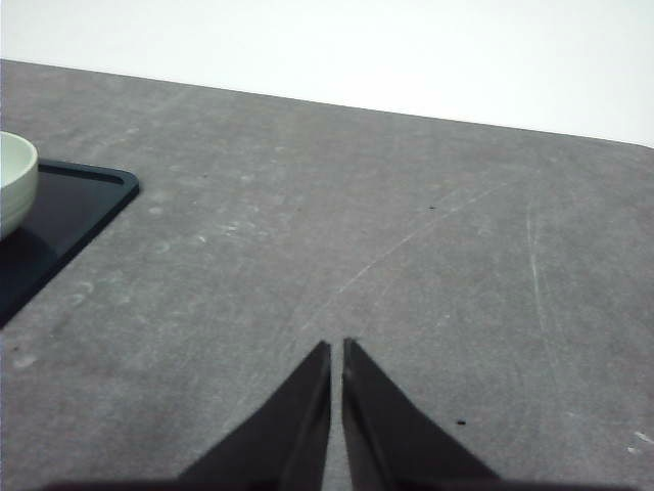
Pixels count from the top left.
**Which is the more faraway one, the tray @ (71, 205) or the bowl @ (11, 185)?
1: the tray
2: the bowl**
1

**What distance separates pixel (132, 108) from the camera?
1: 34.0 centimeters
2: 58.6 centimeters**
2

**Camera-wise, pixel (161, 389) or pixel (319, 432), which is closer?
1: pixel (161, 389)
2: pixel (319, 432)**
2

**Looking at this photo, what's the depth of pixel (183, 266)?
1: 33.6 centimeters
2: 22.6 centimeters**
1

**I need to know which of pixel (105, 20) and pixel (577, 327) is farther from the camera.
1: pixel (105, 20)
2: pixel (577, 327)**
1

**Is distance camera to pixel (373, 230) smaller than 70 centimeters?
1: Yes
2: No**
1

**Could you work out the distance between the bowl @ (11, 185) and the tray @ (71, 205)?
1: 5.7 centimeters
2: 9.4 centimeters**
2

